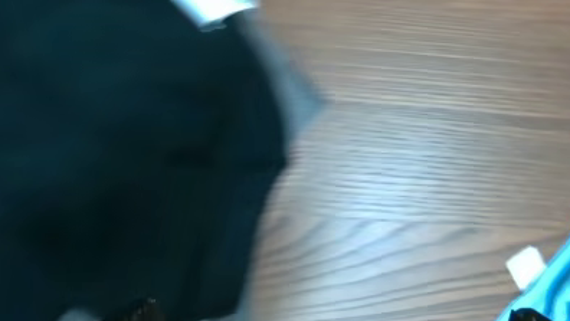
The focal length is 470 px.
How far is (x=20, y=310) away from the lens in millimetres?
244

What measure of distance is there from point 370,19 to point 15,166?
26.1 centimetres

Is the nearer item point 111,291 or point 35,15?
point 35,15

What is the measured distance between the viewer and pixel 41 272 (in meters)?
0.239

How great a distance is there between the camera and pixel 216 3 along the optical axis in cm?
23.6

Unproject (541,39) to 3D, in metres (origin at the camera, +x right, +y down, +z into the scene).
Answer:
(0.214, -0.101, 0.367)

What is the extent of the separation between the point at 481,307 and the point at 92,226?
277 millimetres

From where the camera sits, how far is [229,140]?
23.6cm

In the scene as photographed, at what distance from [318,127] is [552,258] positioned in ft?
0.695

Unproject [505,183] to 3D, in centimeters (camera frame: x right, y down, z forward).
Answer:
(17.5, 1.8, 35.4)

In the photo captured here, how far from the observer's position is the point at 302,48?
36.1cm

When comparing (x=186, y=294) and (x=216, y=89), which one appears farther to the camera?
(x=186, y=294)

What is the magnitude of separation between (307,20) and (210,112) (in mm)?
165

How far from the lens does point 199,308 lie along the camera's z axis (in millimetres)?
257

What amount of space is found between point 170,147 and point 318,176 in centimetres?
14.5

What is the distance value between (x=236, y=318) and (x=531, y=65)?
0.991ft

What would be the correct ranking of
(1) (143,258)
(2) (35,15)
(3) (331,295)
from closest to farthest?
(2) (35,15) < (1) (143,258) < (3) (331,295)

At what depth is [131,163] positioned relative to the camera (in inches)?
9.10

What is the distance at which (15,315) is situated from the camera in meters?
0.245

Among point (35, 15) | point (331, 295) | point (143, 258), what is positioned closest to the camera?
point (35, 15)

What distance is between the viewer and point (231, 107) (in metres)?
0.235

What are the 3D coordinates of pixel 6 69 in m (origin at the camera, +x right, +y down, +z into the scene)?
(-0.125, -0.041, 0.225)
